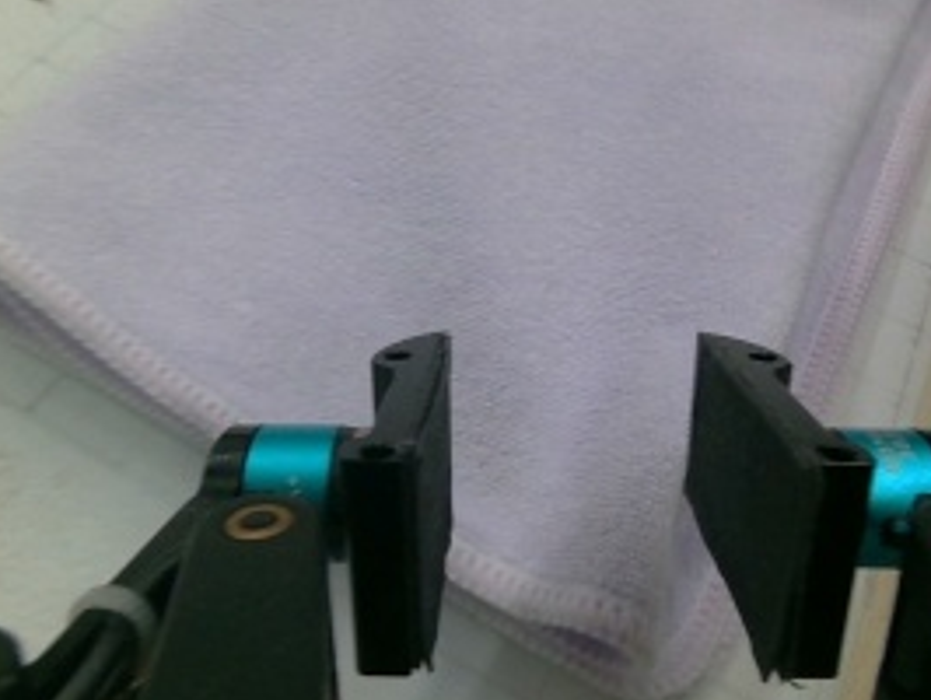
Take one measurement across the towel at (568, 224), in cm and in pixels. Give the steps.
Actual size ≈ 19.0 cm
Opposite edges: (128, 48), (817, 324)
Size in the image = √((817 - 128)² + (324 - 48)²) = 742 px
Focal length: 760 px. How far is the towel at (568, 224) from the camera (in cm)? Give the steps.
Depth = focal length · actual size / size in the image = 760 · 19.0 / 742 = 19.5 cm
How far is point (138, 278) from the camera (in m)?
0.17
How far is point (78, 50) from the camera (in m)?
0.21
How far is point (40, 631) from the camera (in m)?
0.14
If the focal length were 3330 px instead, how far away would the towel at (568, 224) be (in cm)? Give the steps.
Depth = focal length · actual size / size in the image = 3330 · 19.0 / 742 = 85.3 cm
